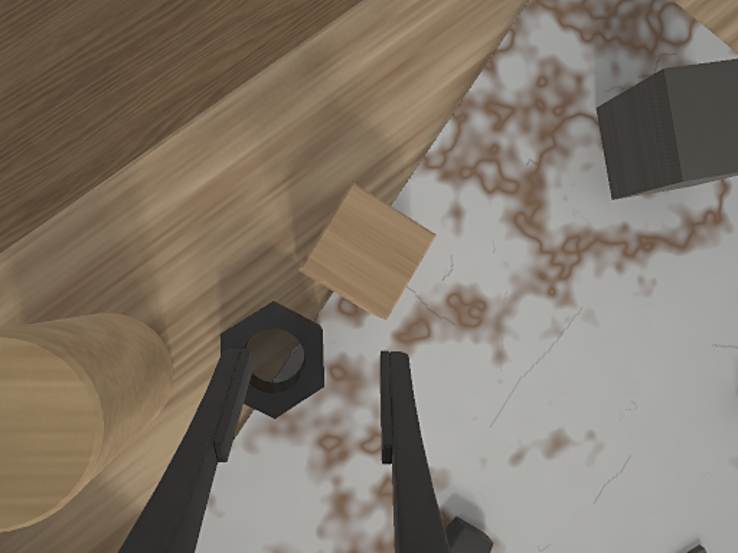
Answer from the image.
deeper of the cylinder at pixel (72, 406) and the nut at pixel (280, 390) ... the nut
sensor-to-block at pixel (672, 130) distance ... 0.16 m
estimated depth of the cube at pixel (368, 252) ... 0.15 m
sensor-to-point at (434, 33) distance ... 0.19 m
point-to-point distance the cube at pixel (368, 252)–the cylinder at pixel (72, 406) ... 0.08 m
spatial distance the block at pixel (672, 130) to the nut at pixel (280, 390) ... 0.15 m
